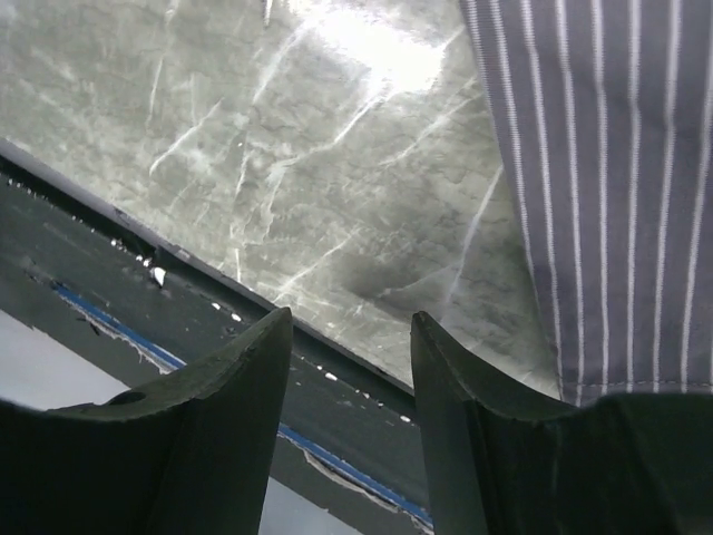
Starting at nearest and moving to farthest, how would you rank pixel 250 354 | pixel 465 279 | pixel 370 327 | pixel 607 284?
pixel 250 354, pixel 607 284, pixel 465 279, pixel 370 327

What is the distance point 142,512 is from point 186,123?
0.135 m

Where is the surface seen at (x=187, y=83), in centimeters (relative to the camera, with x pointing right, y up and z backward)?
(-6.0, 6.2, -14.8)

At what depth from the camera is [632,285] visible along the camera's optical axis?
12.1cm

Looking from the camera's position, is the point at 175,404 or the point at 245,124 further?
the point at 245,124

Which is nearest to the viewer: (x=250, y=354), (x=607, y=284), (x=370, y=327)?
(x=250, y=354)

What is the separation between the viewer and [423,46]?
4.46 inches

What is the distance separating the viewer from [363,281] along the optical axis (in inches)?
6.45

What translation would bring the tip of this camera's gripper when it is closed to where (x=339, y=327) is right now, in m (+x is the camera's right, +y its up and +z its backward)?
(-0.005, -0.007, -0.033)

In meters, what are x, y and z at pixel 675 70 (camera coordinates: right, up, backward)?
(0.068, 0.043, -0.095)

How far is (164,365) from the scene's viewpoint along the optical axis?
0.808 feet

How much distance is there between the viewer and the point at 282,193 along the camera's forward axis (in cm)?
15.7

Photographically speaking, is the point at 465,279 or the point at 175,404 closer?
the point at 175,404

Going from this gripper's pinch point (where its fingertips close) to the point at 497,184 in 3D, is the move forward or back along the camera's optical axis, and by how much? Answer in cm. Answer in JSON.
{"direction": "back", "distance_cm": 2.5}

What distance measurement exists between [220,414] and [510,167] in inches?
3.74

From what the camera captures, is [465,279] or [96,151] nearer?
[465,279]

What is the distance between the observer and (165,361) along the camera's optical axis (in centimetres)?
24.5

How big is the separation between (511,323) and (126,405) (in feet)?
0.386

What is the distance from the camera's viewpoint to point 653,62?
0.096 m

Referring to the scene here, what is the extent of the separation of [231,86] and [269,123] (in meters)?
0.017

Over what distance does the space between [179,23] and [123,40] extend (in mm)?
28

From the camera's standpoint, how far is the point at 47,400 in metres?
0.371

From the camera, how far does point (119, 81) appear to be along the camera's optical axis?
160 millimetres

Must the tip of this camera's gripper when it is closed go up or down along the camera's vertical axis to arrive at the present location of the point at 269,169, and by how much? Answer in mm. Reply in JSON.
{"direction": "up", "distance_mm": 52}

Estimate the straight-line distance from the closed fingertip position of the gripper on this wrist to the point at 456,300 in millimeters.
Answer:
37

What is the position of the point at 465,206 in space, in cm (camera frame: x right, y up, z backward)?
(3.0, 1.8, -13.2)

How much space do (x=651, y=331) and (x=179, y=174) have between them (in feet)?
0.563
